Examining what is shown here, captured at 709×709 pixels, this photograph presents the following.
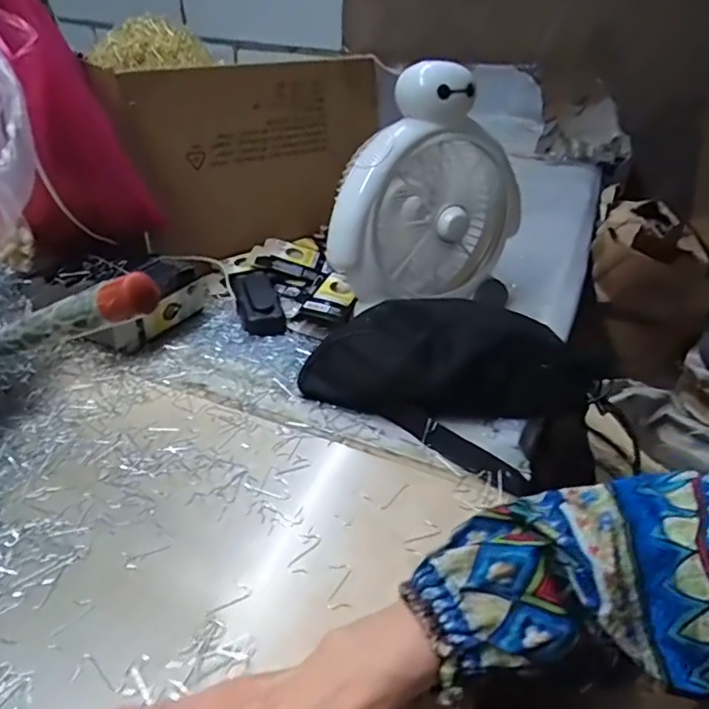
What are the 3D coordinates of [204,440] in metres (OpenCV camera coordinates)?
(-0.138, 0.079, 0.514)

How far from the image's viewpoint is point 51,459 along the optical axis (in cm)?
48.8

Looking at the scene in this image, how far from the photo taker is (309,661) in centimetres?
32.1

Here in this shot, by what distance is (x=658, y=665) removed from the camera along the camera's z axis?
29.6 cm

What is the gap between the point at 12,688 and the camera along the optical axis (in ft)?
1.109

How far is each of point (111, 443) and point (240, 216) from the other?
47.7 cm

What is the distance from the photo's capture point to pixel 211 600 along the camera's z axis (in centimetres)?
38.9

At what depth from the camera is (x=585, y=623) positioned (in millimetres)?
316

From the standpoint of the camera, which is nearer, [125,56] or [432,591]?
[432,591]

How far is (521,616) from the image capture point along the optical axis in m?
0.303

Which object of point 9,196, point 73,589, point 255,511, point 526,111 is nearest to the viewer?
point 73,589

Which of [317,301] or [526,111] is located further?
[526,111]

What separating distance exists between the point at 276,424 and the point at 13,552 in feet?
0.748

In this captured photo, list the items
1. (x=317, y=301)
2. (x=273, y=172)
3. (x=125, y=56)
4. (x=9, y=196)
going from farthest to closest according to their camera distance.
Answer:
(x=125, y=56) > (x=273, y=172) > (x=317, y=301) > (x=9, y=196)

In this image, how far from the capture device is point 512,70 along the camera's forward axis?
136.6cm

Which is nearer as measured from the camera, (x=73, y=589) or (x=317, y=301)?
(x=73, y=589)

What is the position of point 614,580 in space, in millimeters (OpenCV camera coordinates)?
(138, 120, 296)

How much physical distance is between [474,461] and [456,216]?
0.273 m

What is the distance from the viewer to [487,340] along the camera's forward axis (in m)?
0.498

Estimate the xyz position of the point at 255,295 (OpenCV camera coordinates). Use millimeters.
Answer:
(-124, -74, 700)

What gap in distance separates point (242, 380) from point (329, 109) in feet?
1.359

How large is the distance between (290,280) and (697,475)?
526mm

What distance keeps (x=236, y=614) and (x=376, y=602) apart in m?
0.096
